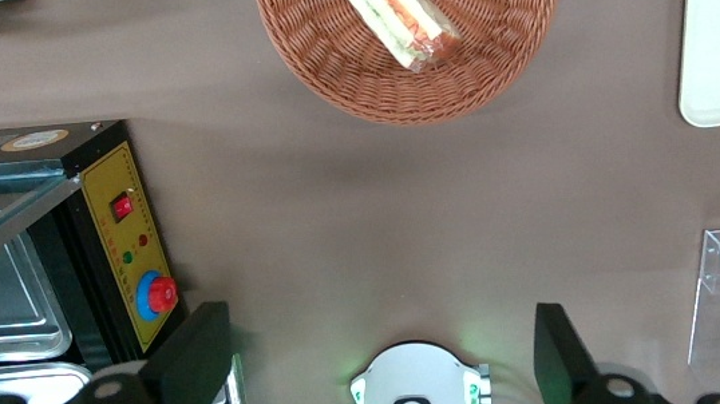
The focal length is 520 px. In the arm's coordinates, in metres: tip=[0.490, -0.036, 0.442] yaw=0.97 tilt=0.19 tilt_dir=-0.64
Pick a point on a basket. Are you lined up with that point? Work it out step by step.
Basket: at (316, 44)
Going straight down, the gripper lands at: (414, 53)
Gap right in the picture ~ -0.103 m
Gap up in the picture ~ 0.016 m
Picture right, in the arm's axes = (cos(yaw), sin(yaw)) = (cos(0.97), sin(0.97)) = (0.565, 0.825)
Picture up, in the arm's axes = (-sin(yaw), cos(yaw)) = (-0.825, 0.565)
Move = gap right * picture right + gap up * picture up = -0.103 * (0.565, 0.825) + 0.016 * (-0.825, 0.565) = (-0.071, -0.076) m
Goal = tip + move = (0.490, -0.036) + (-0.071, -0.076) = (0.419, -0.112) m
Distance to move = sqrt((-0.071)**2 + (-0.076)**2) = 0.104 m
Lined up (within 0.02 m)? 0.104 >= 0.02, so no
